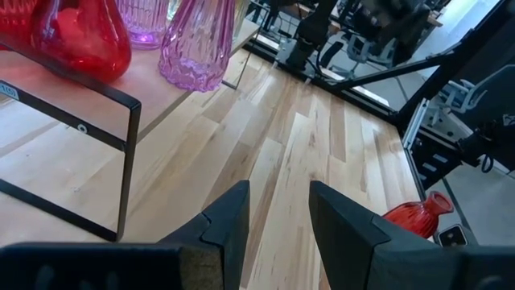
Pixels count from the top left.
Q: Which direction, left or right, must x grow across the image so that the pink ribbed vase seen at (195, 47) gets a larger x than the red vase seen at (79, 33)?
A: right
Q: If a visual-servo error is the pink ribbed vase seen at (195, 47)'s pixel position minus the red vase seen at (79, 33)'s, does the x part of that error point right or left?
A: right
